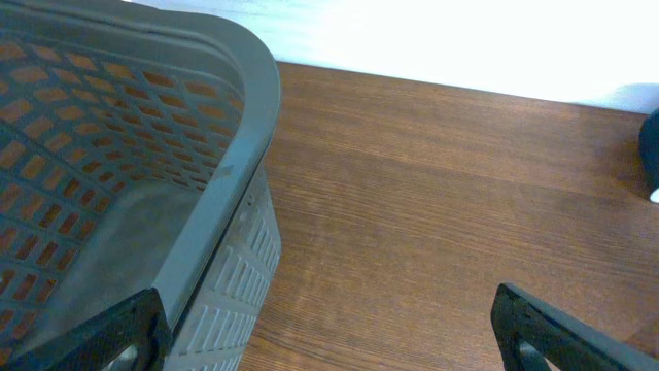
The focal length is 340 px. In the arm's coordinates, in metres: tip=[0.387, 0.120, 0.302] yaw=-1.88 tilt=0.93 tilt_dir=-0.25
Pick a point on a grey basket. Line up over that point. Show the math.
Grey basket: at (140, 86)
Where the gripper would land: (349, 344)
Offset right in the image ≈ -0.158 m
Offset up in the image ≈ 0.176 m
Image right, in the arm's axes = (cos(yaw), sin(yaw)) = (cos(-1.88), sin(-1.88)) = (-0.304, -0.953)
Image up, in the arm's axes = (-sin(yaw), cos(yaw)) = (0.953, -0.304)
Move = offset right × image right + offset up × image up = -0.158 × (-0.304, -0.953) + 0.176 × (0.953, -0.304) = (0.216, 0.097) m
Goal = tip + move = (0.387, 0.120) + (0.216, 0.097) = (0.603, 0.217) m
Length of the move = √(0.216² + 0.097²) = 0.237 m
Lined up already (within 0.02 m)? 0.237 ≥ 0.02, so no
